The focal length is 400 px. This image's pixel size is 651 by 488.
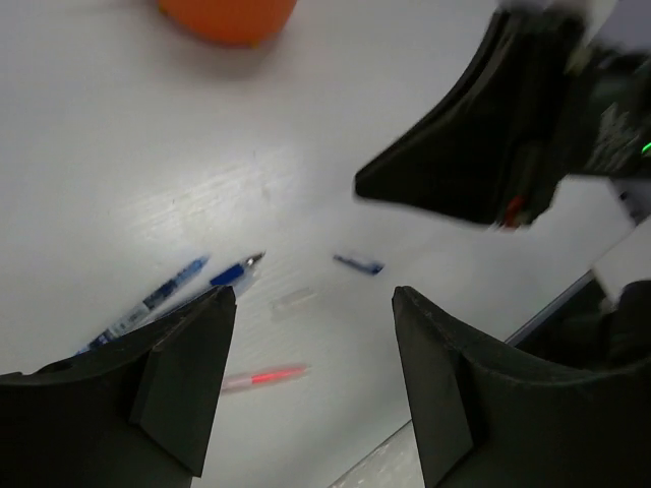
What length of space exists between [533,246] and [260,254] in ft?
1.057

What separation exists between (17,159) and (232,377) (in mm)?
234

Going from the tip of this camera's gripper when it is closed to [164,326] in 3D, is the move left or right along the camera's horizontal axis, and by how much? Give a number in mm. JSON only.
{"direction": "left", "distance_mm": 36}

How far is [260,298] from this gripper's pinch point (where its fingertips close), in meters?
0.197

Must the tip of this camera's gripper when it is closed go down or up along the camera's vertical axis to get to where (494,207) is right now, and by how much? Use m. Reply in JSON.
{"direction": "up", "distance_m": 0.038}

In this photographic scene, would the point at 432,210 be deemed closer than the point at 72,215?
Yes

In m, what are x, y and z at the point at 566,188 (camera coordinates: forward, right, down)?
(0.511, 0.308, -0.079)

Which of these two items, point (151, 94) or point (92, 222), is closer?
point (92, 222)

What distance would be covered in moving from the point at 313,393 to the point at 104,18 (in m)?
0.377

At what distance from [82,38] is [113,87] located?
5.2 centimetres

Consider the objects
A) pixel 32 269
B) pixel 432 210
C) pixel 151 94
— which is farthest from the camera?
pixel 151 94

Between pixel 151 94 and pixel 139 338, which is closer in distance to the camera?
pixel 139 338

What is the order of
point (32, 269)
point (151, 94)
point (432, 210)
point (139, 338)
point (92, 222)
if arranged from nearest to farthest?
point (139, 338), point (432, 210), point (32, 269), point (92, 222), point (151, 94)

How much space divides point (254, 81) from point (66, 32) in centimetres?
16.2

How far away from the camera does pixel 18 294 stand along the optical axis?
0.279 metres

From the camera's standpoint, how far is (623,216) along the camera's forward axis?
53.8 cm

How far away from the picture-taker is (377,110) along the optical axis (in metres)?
0.433

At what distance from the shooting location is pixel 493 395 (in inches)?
2.43

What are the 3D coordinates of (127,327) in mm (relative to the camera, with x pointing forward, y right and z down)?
(292, -148, 58)

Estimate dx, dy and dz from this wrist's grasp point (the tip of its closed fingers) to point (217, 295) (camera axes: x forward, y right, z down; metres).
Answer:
(-0.019, -0.031, -0.001)

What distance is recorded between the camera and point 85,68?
0.334 metres

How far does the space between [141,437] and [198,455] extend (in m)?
0.038

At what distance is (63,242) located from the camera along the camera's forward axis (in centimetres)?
29.7

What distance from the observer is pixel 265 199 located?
0.362 m

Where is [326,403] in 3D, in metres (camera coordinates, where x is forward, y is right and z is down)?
(0.336, -0.002, 0.130)

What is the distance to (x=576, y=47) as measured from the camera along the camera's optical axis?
0.151 m

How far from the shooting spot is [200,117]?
360 mm
